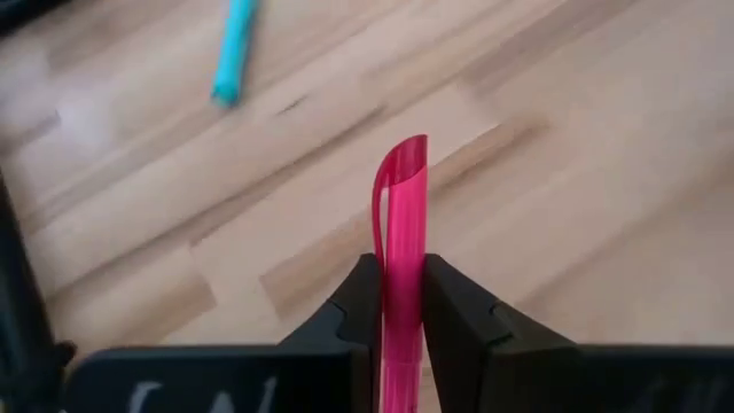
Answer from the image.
Along the viewing direction, how far away is the pink marker at (401, 195)?
a. 10.2 cm
b. 6.8 cm
c. 15.4 cm
-> a
Give the depth of the point at (601, 103) relative to the camera.
a. 11.7 cm
b. 22.7 cm
-> b
Can you tell how far the point at (590, 366) is from the camera?
a. 0.8 cm
b. 2.2 cm
c. 1.3 cm
d. 3.6 cm
-> d
how far away is the point at (30, 375) from the camera in this shot
a. 4.5 cm
b. 7.6 cm
c. 21.4 cm
d. 12.7 cm
-> c
Tell me if the point at (649, 99) is nearer to the camera than 10 cm.
a. Yes
b. No
-> b
Find the depth of the point at (282, 154).
a. 15.8 cm
b. 24.7 cm
-> b
Find the distance between the point at (546, 241) and the camera.
a. 10.3 cm
b. 21.2 cm
-> b
